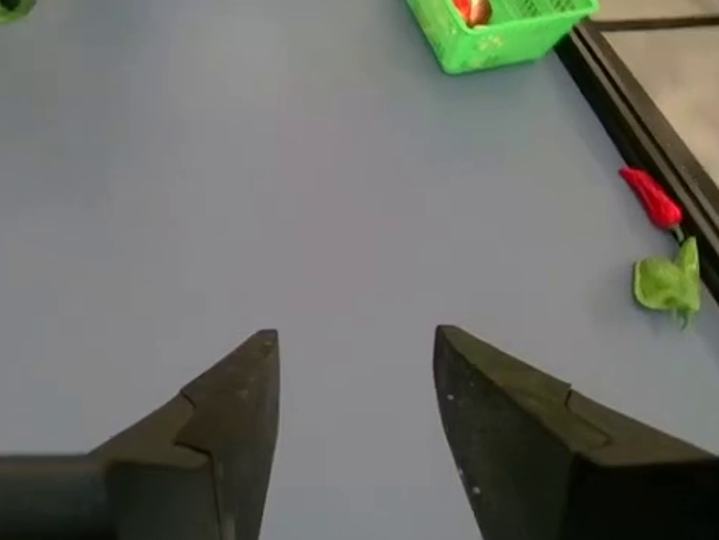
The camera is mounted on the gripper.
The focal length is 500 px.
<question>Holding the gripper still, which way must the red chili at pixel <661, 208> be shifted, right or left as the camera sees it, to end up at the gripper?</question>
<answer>left</answer>
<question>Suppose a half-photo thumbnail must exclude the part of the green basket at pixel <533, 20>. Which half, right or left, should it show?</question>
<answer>left</answer>
